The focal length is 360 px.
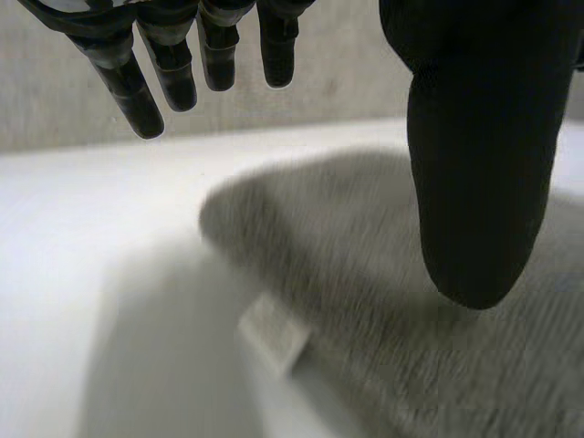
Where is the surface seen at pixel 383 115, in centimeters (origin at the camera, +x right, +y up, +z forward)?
(19.4, 22.9, 76.6)

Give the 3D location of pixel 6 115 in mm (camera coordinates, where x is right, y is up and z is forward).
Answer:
(-442, 165, 549)

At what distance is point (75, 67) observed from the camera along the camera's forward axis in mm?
553

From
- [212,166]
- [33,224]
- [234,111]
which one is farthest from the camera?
[234,111]

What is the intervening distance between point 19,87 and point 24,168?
144mm

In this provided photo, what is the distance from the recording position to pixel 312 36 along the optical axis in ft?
2.134

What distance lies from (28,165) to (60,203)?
20.3 centimetres

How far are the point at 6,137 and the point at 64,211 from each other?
32.8 centimetres

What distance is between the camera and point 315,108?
709mm

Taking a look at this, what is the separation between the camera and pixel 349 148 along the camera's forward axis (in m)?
0.534

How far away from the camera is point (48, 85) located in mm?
551

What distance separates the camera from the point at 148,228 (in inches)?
12.50

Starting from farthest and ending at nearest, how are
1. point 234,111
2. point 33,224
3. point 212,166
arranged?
point 234,111 → point 212,166 → point 33,224

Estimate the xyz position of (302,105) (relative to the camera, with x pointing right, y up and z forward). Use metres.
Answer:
(0.019, 0.228, 0.699)

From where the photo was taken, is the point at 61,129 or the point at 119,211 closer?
the point at 119,211

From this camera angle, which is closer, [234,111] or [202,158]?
[202,158]

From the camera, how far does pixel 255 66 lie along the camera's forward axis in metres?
0.640

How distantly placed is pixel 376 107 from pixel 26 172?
625 mm

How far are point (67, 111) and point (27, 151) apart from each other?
0.297ft

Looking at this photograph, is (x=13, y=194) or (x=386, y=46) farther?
(x=386, y=46)

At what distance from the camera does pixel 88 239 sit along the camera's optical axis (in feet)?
0.992

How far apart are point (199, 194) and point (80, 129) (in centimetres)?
34.7

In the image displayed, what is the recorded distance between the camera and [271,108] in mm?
680
